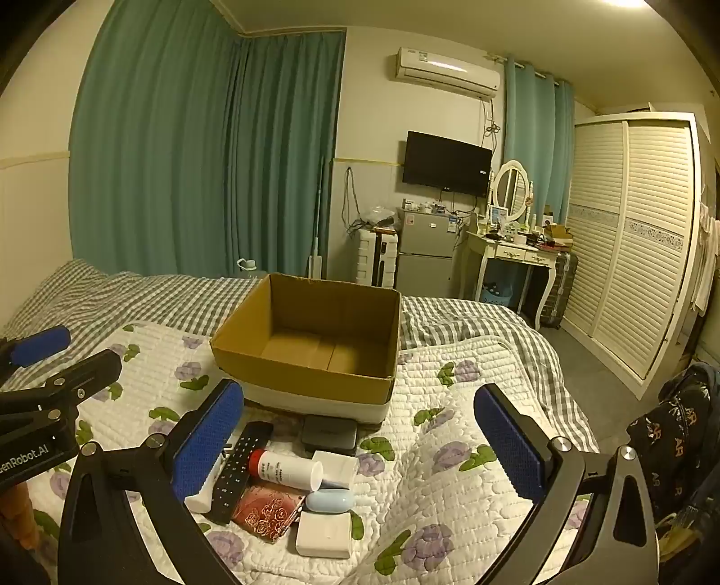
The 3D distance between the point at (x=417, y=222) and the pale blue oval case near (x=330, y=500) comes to 1.83 m.
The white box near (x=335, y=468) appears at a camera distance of 0.27 m.
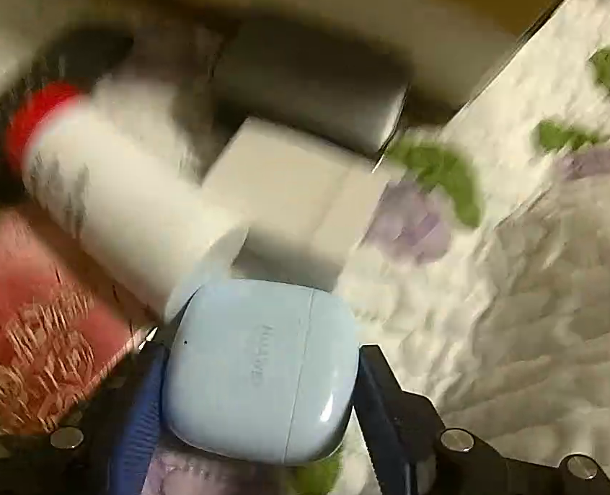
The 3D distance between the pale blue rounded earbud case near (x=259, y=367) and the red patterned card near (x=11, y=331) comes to 0.07 m.
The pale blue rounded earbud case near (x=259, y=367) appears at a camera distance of 0.10 m.
